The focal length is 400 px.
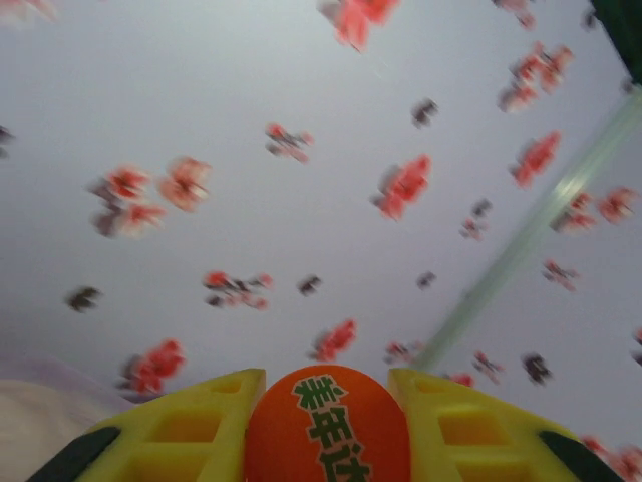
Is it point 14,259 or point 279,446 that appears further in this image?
point 14,259

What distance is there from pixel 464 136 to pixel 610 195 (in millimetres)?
353

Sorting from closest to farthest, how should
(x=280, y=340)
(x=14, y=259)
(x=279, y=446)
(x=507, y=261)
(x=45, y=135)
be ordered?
(x=279, y=446) < (x=45, y=135) < (x=14, y=259) < (x=280, y=340) < (x=507, y=261)

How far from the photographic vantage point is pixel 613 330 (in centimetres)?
70.1

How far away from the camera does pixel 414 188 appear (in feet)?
2.151

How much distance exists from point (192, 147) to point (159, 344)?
12.47 inches

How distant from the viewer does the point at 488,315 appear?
2.874ft

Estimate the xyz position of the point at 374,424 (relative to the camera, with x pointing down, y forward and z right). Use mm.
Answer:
(31, 65, 9)

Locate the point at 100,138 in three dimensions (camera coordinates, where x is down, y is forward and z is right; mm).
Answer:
(-111, 422, -238)

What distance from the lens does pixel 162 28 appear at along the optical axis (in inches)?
15.49

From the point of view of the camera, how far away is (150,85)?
416 millimetres

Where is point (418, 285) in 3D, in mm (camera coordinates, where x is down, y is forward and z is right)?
(92, 804, 199)

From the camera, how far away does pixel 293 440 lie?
0.207 feet

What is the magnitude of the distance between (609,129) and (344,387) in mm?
935

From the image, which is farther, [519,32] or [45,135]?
[519,32]

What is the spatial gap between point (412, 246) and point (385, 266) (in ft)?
0.207

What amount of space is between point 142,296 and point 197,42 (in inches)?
13.27

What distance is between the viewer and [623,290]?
70.5cm

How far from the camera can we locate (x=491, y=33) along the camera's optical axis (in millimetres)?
558

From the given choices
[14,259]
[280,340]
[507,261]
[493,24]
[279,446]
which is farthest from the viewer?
[507,261]

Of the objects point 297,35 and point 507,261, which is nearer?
point 297,35

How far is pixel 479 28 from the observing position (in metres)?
0.547

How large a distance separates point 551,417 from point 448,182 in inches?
19.17
